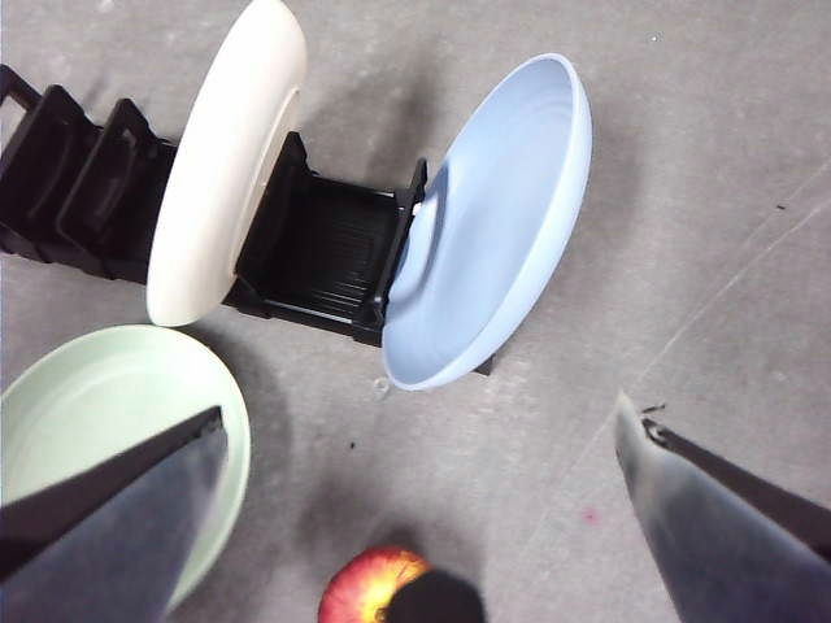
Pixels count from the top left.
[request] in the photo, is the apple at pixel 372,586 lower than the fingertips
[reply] yes
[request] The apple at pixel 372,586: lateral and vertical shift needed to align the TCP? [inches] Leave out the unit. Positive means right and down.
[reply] (-1.1, 6.9)
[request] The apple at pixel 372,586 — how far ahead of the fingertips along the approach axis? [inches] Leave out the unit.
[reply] 4.7
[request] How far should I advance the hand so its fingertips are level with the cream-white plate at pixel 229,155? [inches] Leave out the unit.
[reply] 6.3
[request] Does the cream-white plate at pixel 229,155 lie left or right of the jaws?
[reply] left
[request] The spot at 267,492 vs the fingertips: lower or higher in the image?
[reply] lower
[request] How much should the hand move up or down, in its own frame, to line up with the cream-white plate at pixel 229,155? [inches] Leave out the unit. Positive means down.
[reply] -1.6
